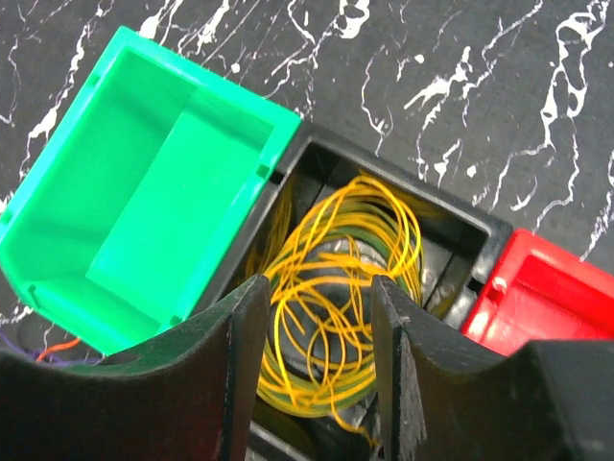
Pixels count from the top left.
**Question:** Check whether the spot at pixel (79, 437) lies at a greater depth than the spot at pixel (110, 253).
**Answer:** No.

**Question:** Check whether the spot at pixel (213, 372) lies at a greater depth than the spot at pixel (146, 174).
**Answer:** No.

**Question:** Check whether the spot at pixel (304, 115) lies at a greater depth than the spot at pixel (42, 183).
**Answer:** Yes.

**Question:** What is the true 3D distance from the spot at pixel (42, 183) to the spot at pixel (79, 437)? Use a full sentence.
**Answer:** The real-world distance between the spot at pixel (42, 183) and the spot at pixel (79, 437) is approximately 22.9 cm.

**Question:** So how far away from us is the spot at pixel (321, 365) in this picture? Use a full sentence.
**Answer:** Measured from the camera, the spot at pixel (321, 365) is 26.9 cm away.

